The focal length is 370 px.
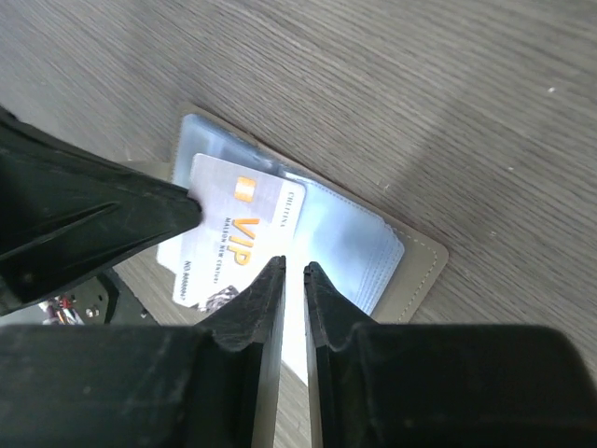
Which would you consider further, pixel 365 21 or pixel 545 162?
pixel 365 21

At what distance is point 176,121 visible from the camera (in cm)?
21.5

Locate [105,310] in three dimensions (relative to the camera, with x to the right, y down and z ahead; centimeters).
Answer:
(-16.4, 7.3, 30.6)

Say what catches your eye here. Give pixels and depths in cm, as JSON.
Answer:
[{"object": "credit card", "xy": [231, 229], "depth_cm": 18.0}]

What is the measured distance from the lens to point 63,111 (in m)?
0.29

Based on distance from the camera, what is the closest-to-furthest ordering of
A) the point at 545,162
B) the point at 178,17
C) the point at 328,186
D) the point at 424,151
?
the point at 545,162, the point at 424,151, the point at 328,186, the point at 178,17

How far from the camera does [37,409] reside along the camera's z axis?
0.097 feet

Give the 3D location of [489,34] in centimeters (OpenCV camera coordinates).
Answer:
(6.1, -6.1, 11.7)

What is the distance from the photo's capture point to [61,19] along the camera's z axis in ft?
0.86

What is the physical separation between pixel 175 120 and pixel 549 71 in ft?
0.60

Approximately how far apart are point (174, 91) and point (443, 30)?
14.9cm

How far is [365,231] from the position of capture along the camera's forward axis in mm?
156

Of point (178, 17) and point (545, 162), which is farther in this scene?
point (178, 17)

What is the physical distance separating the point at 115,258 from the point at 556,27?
0.18 meters

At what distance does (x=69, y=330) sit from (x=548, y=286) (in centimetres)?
13.9

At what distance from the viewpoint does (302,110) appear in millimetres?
164

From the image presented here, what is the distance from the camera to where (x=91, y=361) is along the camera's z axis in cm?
3.2

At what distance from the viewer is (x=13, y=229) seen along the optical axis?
0.14m
